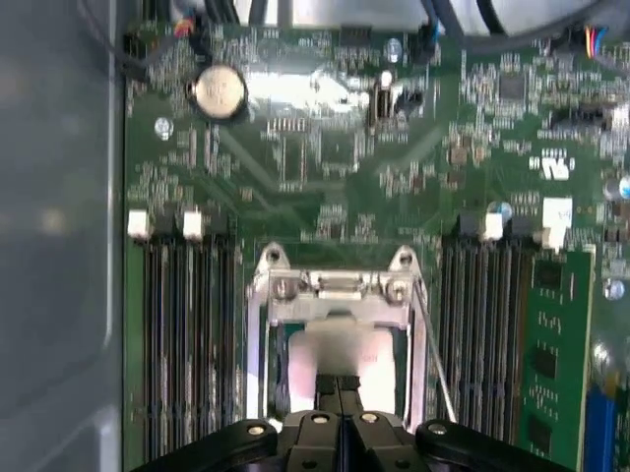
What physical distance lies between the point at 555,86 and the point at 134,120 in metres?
0.179

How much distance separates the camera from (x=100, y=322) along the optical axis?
151 millimetres

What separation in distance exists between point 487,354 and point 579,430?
0.039 metres

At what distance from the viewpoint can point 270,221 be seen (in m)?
0.164

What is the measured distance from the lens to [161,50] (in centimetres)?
14.8

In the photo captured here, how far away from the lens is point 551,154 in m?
0.167

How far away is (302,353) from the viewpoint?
15.7 centimetres

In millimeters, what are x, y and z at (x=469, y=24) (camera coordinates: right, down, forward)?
(71, -98, 175)

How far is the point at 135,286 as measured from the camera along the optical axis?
0.528 ft

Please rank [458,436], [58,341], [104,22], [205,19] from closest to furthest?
[458,436] < [58,341] < [104,22] < [205,19]

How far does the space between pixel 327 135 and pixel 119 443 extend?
15.8 centimetres

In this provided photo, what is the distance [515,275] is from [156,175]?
15.6 cm

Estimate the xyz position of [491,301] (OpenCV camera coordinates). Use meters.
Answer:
(0.075, 0.026, 0.164)

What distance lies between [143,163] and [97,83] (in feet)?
0.109

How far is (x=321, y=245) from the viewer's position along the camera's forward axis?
165 millimetres

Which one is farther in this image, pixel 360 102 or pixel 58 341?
pixel 360 102

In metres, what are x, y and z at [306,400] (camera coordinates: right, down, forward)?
(-0.002, 0.065, 0.157)

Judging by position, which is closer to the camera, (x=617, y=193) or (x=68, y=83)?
(x=68, y=83)

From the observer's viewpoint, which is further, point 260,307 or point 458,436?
point 260,307

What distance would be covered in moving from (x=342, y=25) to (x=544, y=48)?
8.8 centimetres

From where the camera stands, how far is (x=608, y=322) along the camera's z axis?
170 millimetres

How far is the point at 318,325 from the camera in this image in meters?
0.158

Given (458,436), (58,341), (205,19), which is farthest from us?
(205,19)
